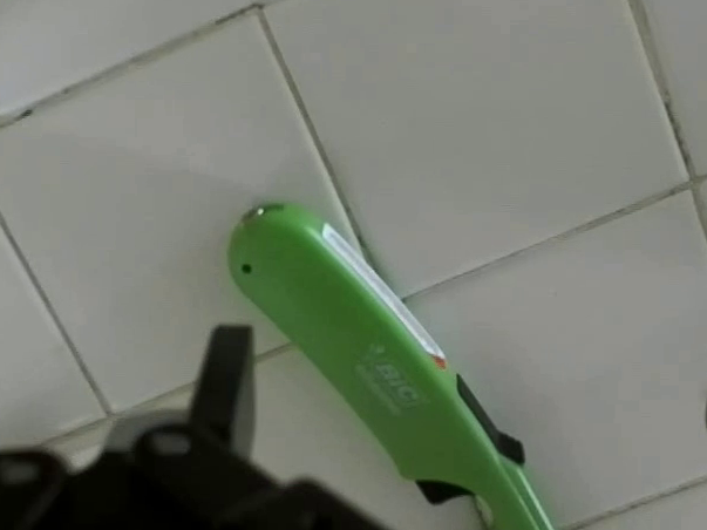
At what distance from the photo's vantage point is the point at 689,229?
1.000 ft

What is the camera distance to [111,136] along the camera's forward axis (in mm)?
287

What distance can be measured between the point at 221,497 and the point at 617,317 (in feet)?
0.79

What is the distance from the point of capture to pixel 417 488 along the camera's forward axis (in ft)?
1.09

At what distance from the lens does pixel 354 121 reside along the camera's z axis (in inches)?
11.35

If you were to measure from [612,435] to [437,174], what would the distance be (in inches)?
4.81

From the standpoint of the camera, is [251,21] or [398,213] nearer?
[251,21]

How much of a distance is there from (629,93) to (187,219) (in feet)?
0.51

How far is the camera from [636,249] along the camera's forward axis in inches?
12.05

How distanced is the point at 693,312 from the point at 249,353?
0.22 meters

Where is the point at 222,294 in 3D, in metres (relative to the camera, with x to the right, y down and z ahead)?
(-0.047, 0.011, 0.305)

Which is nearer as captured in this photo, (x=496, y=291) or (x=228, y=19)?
(x=228, y=19)

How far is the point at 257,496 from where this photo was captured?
9.8 centimetres

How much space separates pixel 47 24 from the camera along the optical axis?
0.906 feet

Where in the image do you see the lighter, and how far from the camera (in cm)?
(346,341), 28.4 cm

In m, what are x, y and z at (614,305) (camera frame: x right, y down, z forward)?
(0.094, 0.015, 0.312)

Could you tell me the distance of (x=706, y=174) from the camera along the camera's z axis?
29.9 centimetres
